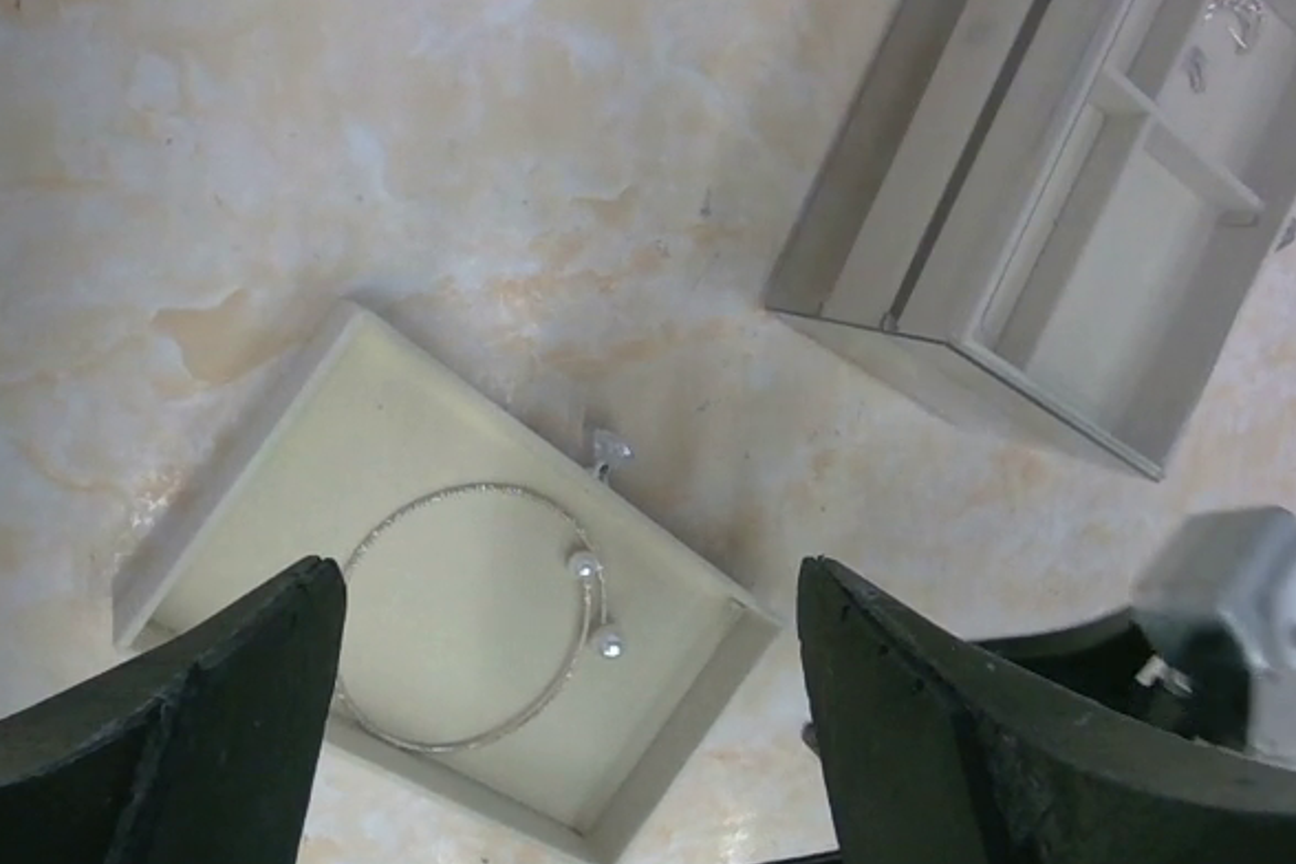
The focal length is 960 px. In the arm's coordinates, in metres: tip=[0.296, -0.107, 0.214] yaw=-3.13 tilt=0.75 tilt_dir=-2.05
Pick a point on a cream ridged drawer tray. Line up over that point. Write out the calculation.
Cream ridged drawer tray: at (373, 433)
Going straight down, the gripper lands at: (329, 376)
Error right in the picture: about 0.015 m
Error up in the picture: about -0.021 m
Picture right, in the arm's axes = (cos(yaw), sin(yaw)) = (cos(-3.13), sin(-3.13)) = (-1.000, -0.012)
Picture up, in the arm's axes = (-sin(yaw), cos(yaw)) = (0.012, -1.000)
Move = error right * picture right + error up * picture up = 0.015 * (-1.000, -0.012) + (-0.021) * (0.012, -1.000) = (-0.015, 0.021) m
New position = tip + move = (0.296, -0.107) + (-0.015, 0.021) = (0.281, -0.086) m
Length of the move = sqrt((-0.015)^2 + 0.021^2) = 0.026 m
Lined up already (within 0.02 m)? 0.026 >= 0.02, so no
